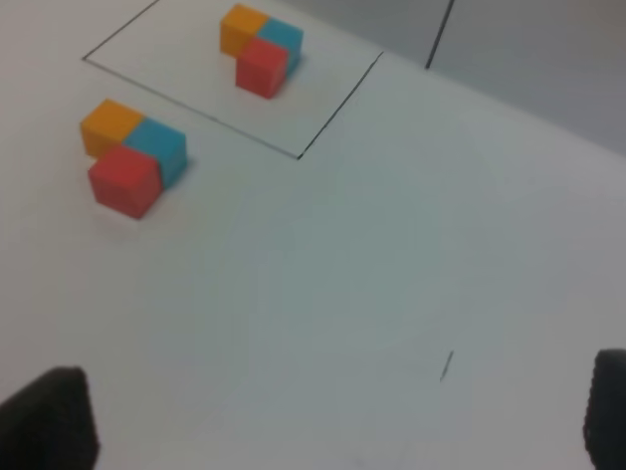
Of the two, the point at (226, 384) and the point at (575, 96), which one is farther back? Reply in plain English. The point at (575, 96) is further away.
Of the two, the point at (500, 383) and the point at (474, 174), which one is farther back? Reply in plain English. The point at (474, 174) is further away.
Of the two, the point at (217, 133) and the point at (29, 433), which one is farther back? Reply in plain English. The point at (217, 133) is further away.
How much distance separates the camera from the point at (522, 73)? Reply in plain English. Depth: 647 millimetres.
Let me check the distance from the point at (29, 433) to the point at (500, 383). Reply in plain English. About 441 millimetres.
